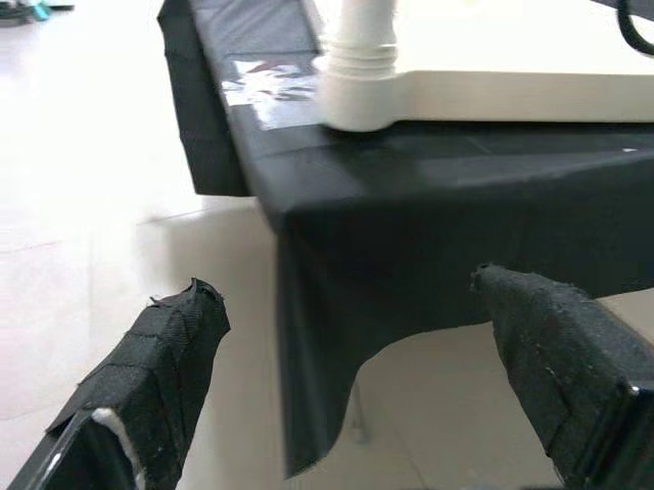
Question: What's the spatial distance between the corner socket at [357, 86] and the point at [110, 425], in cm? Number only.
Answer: 21.4

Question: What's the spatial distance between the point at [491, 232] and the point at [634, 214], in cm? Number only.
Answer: 11.0

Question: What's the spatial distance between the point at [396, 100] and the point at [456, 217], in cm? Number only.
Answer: 8.1

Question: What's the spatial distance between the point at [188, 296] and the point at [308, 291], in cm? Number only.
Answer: 11.8

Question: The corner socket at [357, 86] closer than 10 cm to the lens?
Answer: no

